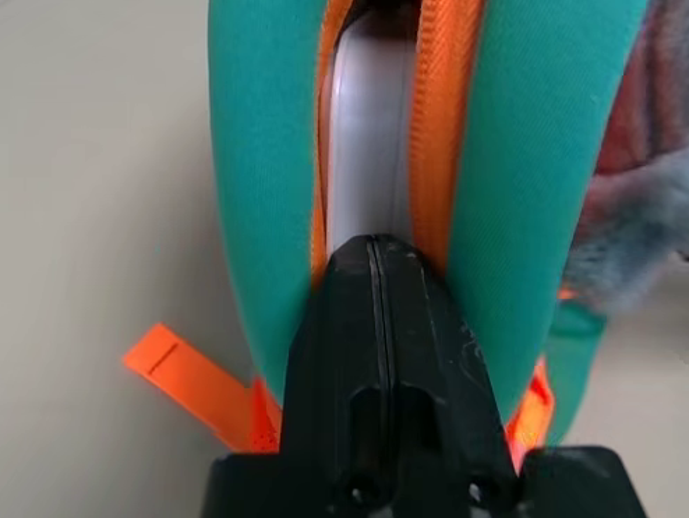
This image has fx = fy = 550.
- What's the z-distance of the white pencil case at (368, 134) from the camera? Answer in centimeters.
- about 11.1cm
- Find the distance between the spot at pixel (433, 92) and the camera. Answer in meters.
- about 0.095m
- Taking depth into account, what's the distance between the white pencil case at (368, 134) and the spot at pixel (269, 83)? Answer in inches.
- about 1.0in
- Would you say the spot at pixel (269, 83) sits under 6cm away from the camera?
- no
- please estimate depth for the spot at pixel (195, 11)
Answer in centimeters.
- about 45.5cm
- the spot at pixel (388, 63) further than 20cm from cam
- no
